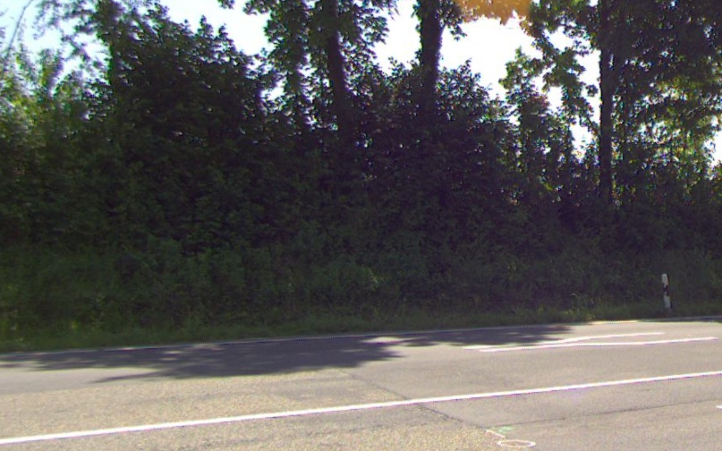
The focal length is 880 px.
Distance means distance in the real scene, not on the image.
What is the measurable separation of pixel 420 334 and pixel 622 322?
12.2 ft

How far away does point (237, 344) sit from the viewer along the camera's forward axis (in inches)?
496

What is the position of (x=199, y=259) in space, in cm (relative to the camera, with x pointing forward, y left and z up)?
(1858, 306, -65)

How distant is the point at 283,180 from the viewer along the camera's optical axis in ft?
68.5

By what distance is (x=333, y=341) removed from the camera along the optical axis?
12.7m

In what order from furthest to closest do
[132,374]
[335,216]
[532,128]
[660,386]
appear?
[532,128]
[335,216]
[132,374]
[660,386]

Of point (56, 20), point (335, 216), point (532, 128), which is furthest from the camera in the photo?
point (532, 128)

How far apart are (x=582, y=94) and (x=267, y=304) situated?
1208 centimetres

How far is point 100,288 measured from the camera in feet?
57.4

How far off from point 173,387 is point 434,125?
1585 centimetres

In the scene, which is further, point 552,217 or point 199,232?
point 552,217

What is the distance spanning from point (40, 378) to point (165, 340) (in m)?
3.77

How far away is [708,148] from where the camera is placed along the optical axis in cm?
2666

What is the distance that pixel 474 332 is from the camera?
1344cm

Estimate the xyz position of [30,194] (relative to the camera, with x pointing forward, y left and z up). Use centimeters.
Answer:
(1834, 600, 55)

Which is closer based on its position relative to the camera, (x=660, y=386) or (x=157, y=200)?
(x=660, y=386)

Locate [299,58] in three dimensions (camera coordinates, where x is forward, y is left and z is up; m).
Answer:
(22.54, 1.42, 3.94)

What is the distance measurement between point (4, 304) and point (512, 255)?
35.0 ft

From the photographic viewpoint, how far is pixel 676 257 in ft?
76.2

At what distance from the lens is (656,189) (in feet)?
79.8

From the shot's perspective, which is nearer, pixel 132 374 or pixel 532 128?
pixel 132 374

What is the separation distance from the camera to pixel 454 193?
848 inches

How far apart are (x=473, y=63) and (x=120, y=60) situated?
861 cm
